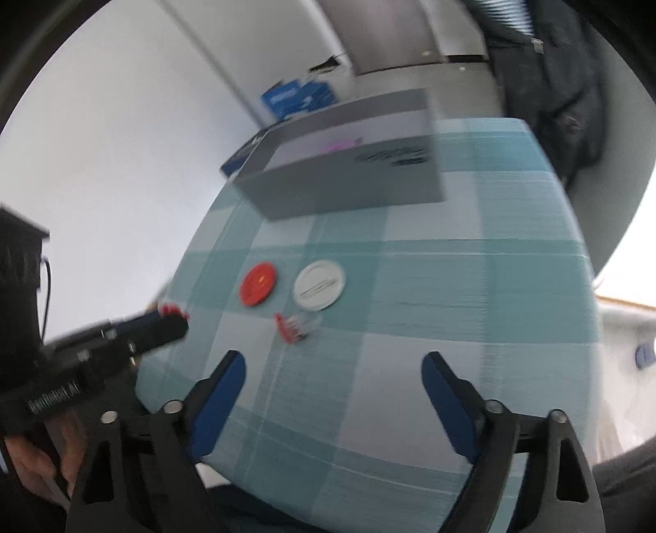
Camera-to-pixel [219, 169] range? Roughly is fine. About 1006 mm.
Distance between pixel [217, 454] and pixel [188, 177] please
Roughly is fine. About 1092 mm.
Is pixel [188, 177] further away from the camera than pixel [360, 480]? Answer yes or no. Yes.
